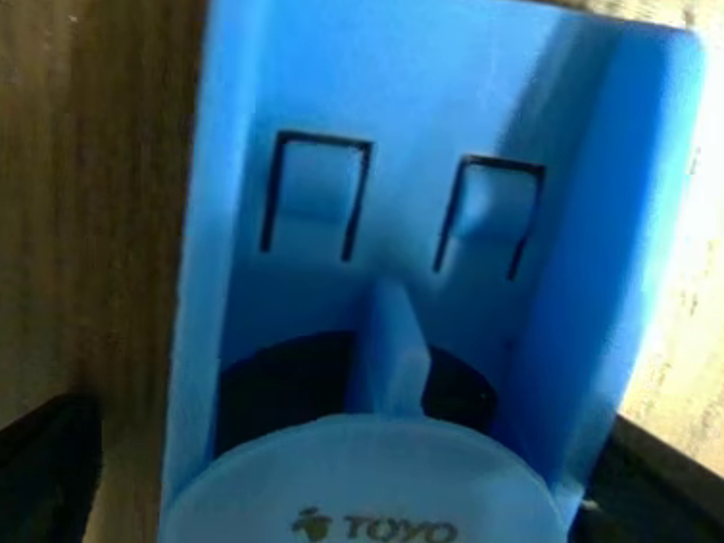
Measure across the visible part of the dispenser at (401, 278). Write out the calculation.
Physical size ≈ 5.1 cm
Opposite edges: (184, 254), (653, 306)
Apparent size = sqrt((653 - 184)^2 + (306 - 254)^2) = 472 px
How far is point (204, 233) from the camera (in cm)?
6.5
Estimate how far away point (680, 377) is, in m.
0.10
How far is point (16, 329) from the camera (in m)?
0.09
